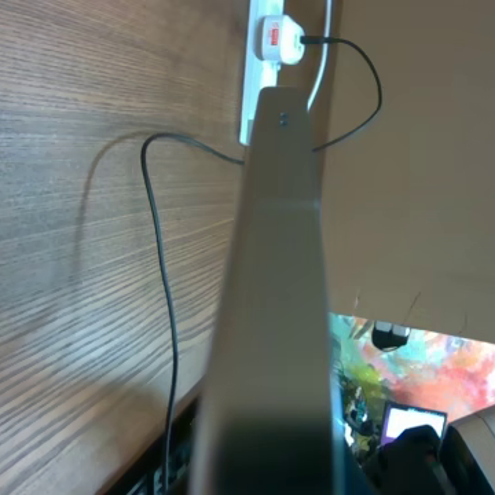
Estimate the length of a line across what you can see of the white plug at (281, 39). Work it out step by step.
Actual size ≈ 4.5 cm
Endpoints: (261, 39), (300, 39)
Size in pixels = 300 - 261 = 39 px
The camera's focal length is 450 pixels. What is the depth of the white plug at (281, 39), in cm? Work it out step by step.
Distance = focal length * actual size / size in pixels = 450 * 4.5 / 39 = 51.9 cm
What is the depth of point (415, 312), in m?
0.959
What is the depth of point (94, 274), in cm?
35.2
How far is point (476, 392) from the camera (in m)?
2.489
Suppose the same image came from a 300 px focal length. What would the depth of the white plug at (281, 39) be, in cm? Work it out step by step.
Distance = focal length * actual size / size in pixels = 300 * 4.5 / 39 = 34.6 cm
